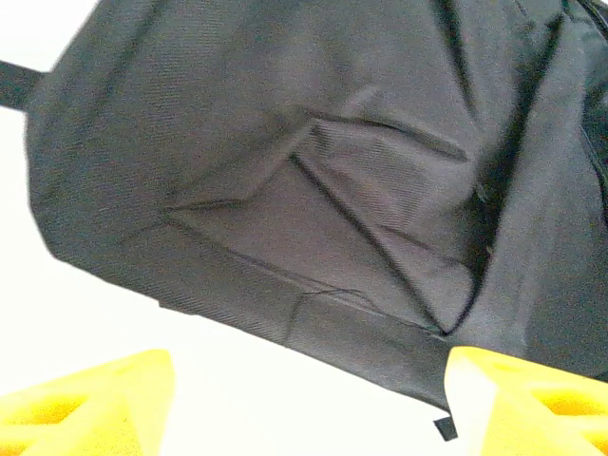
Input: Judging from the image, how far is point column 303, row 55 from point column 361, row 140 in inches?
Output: Approximately 1.8 inches.
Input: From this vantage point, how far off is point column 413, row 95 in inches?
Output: 7.1 inches, roughly.
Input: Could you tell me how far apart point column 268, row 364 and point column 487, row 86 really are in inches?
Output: Around 8.7 inches.
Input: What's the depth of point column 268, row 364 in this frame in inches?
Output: About 10.3 inches.
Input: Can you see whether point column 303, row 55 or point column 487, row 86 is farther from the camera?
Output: That would be point column 487, row 86.
